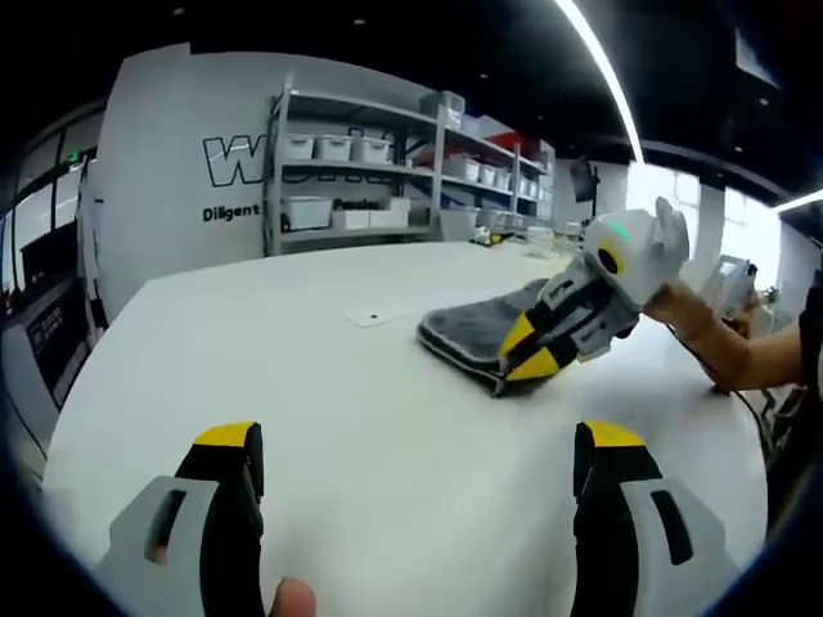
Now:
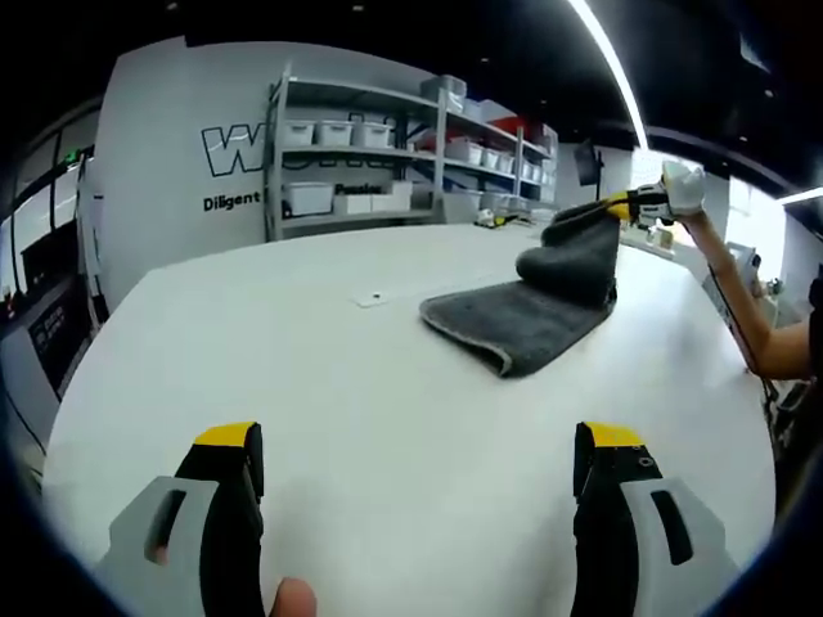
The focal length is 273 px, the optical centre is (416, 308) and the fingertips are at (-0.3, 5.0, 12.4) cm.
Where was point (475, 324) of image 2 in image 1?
[470, 343]
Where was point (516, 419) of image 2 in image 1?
[510, 433]
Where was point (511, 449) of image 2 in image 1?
[506, 460]
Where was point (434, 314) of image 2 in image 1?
[431, 328]
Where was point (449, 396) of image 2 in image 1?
[445, 412]
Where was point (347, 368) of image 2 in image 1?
[346, 385]
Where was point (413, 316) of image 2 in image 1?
[409, 337]
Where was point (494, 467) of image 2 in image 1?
[490, 477]
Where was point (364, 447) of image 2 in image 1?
[363, 459]
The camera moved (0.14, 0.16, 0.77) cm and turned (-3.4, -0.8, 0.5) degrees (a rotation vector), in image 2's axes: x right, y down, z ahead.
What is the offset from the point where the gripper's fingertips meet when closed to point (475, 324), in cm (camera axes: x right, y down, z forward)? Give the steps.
Match in image 1: (470, 343)
Lens distortion: small
Without the rotation = (470, 343) rotated by (3.4, 0.8, -0.5) degrees = (474, 326)
Shift in y = 326 − 324 = 2 px, too small to triangulate
Depth ≈ 29.9 cm
Right of the camera = (x − centre x) × depth ÷ focal length = (475 − 416) × 29.9 ÷ 273 = 6.5 cm
Down from the camera = (y − centre y) × depth ÷ focal length = (324 − 308) × 29.9 ÷ 273 = 1.8 cm
From the fingertips = (right, down, depth) − fingertips = (6.5, 1.8, 29.9) − (-0.3, 5.0, 12.4) = (6.8, -3.2, 17.5) cm
Between the fingers? no
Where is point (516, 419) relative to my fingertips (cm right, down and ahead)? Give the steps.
Match in image 1: (510, 433)
Lens distortion: too large to triangulate
Depth ≈ 18.2 cm
Right of the camera ≈ 7.4 cm
Down from the camera ≈ 8.3 cm
From the fingertips = (right, down, depth) − fingertips = (7.4, 8.3, 18.2) − (-0.3, 5.0, 12.4) = (7.7, 3.3, 5.8) cm
Between the fingers? no
